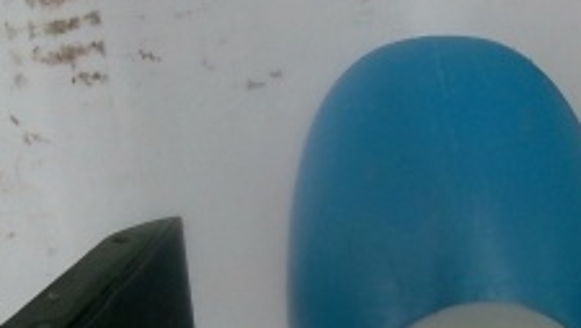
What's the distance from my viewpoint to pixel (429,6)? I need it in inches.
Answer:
Estimated at 9.0 inches.
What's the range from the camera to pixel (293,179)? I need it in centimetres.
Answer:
I'd estimate 24.7 centimetres.
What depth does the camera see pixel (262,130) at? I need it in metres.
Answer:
About 0.245 metres.
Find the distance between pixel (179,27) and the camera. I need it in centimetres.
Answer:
It's about 24.2 centimetres away.
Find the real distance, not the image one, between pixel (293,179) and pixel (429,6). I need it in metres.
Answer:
0.092 metres or so.
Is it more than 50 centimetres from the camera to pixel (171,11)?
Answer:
no
